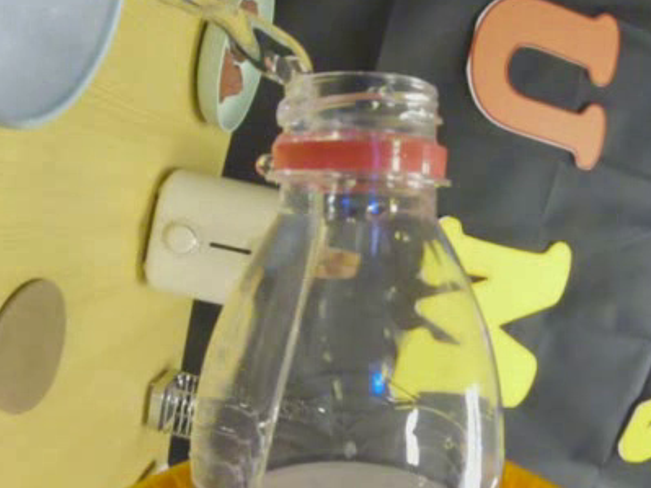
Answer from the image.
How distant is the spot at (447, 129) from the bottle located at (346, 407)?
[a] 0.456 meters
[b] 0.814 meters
[b] 0.814 meters
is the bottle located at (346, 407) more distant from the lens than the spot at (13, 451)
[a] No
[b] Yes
[a] No
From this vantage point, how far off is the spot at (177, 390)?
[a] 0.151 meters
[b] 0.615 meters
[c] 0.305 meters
[b] 0.615 meters
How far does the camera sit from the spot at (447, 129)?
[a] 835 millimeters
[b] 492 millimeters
[a] 835 millimeters
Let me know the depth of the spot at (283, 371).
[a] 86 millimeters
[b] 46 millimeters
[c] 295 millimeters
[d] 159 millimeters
[a] 86 millimeters
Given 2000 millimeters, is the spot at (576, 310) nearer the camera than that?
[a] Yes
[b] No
[a] Yes
